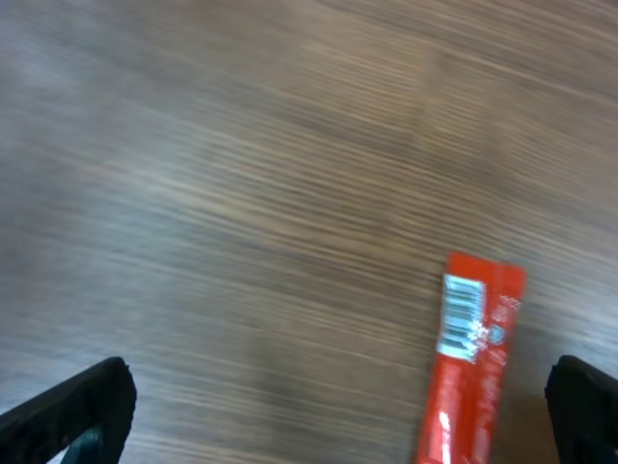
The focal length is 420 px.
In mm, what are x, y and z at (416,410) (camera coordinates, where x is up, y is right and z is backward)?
(-76, 46, -174)

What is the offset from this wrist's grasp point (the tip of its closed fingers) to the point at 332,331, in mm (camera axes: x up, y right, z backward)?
(-7, 3, -78)

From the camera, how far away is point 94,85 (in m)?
0.168

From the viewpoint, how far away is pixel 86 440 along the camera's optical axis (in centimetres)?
8.5

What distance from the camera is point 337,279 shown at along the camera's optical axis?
17.3 centimetres

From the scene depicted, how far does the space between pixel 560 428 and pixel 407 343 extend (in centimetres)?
8.9

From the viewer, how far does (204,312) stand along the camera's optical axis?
170 mm

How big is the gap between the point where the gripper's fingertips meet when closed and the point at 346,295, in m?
0.079

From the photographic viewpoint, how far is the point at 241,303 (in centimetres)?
17.1

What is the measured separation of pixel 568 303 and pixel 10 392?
0.231 metres

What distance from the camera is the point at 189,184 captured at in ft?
0.558

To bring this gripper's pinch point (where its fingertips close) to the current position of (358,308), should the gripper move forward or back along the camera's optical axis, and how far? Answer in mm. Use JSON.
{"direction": "forward", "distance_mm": 78}

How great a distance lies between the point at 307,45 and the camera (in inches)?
6.77

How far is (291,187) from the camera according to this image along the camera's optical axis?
0.172 meters

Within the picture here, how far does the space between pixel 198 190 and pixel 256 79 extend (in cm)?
5.0

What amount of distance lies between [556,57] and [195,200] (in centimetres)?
16.9

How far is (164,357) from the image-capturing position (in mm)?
170

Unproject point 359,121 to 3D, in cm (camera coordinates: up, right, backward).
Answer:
(4.6, 2.1, -17.3)

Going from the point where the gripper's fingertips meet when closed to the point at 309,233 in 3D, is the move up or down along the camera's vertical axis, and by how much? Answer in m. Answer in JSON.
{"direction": "up", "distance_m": 0.033}

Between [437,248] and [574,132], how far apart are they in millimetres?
83

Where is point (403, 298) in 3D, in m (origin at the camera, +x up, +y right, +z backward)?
(-0.028, 0.040, -0.174)

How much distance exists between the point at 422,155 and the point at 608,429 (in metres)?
0.124
